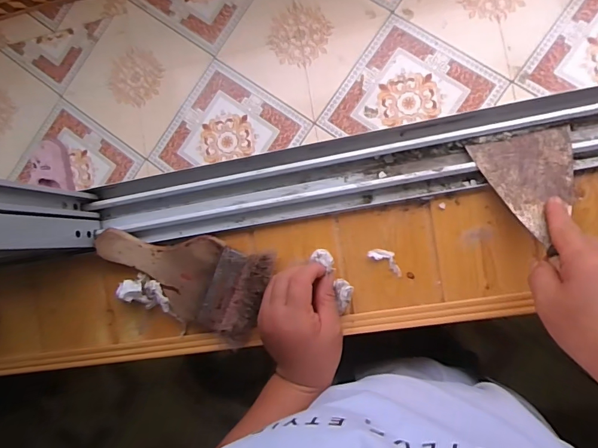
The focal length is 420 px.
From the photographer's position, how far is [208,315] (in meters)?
0.443

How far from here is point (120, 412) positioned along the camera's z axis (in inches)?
59.25

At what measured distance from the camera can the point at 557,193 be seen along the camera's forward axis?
1.248 ft

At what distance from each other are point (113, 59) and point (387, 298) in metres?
1.436

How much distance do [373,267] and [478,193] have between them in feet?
0.406

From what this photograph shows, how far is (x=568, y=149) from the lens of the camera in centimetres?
39.6

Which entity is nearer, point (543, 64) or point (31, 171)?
point (543, 64)

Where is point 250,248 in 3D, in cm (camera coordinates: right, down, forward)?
(-5.2, 2.6, 45.0)

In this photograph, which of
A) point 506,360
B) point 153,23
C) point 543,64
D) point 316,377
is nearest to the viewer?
point 316,377

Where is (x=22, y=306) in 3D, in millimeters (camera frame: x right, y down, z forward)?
(-336, 100, 501)

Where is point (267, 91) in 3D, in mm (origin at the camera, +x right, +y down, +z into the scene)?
(-104, -437, 1383)

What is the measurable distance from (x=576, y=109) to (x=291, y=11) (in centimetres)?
116.1

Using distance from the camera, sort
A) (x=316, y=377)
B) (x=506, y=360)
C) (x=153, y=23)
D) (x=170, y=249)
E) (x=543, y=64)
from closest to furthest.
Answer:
(x=316, y=377)
(x=170, y=249)
(x=506, y=360)
(x=543, y=64)
(x=153, y=23)

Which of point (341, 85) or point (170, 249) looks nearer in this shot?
point (170, 249)

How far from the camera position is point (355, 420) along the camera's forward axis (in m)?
0.264

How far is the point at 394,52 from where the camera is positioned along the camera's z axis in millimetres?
1317

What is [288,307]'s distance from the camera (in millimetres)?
389

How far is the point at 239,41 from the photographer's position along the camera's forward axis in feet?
4.616

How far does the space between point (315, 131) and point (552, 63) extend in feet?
2.319

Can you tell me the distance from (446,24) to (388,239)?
1124 mm

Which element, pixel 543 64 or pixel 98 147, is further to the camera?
pixel 98 147

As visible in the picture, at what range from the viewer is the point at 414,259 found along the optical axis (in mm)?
429

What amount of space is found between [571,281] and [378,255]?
16.5cm
